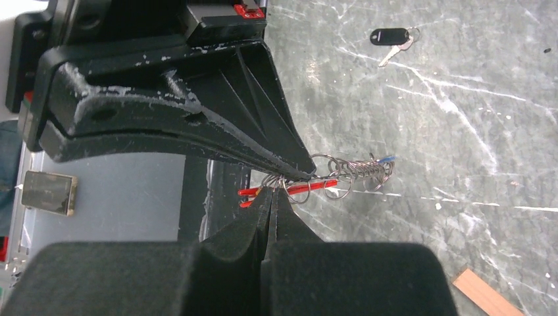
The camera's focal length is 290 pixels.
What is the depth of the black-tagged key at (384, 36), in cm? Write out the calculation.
Actual size ~ 4.9 cm
Edges: (370, 37), (408, 36)
Size in the image = sqrt((408 - 370)**2 + (37 - 36)**2) = 38 px
Depth = focal length * actual size / size in the image = 290 * 4.9 / 38 = 37.4 cm
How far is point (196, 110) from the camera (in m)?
0.11
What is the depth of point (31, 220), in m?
0.61
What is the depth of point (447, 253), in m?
0.33
